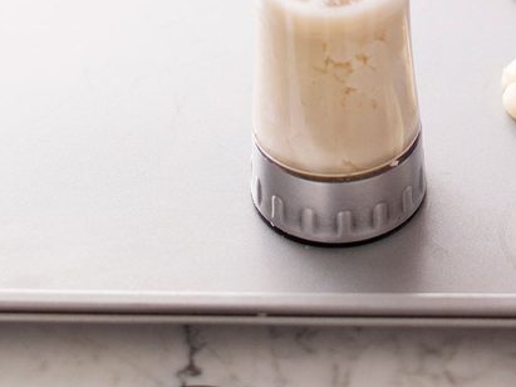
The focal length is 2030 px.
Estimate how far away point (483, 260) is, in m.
0.69
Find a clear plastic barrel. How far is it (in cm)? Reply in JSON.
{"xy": [334, 39], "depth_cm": 66.2}
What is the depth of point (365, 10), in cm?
66.1
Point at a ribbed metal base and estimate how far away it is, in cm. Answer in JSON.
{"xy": [338, 199], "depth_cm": 69.4}
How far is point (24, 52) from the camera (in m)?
0.79
